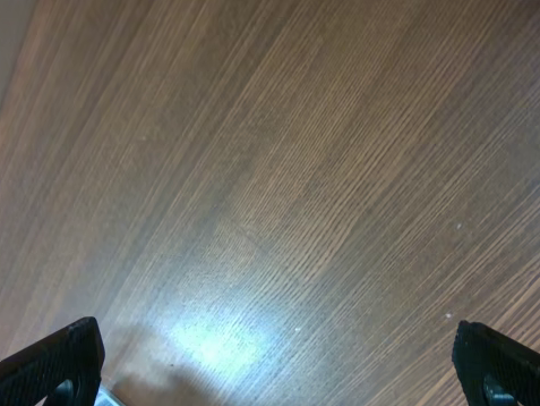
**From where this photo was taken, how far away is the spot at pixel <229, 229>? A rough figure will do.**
33 centimetres.

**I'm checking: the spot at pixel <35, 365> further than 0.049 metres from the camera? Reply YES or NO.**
YES

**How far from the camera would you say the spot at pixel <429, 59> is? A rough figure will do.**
Depth: 25 centimetres.

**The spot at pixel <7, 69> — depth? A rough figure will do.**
Close to 40 centimetres.

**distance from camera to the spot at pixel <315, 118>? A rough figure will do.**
Close to 29 centimetres.

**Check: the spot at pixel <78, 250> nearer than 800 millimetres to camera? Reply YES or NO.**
YES

